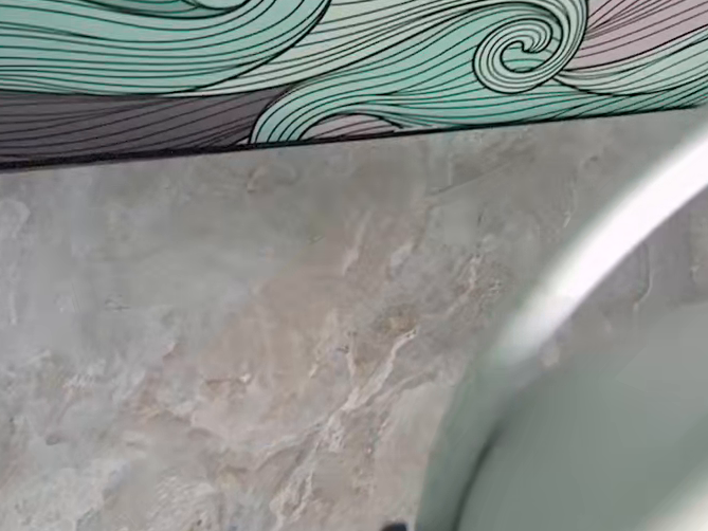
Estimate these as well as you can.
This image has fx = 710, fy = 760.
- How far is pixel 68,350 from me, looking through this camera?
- Roughly 24.0 in.
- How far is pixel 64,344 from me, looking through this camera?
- Roughly 24.1 in.
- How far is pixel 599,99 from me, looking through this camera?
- Roughly 30.5 in.
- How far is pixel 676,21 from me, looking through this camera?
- Roughly 27.3 in.
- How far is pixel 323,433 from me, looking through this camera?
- Roughly 23.4 in.
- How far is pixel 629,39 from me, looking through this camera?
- Roughly 27.8 in.
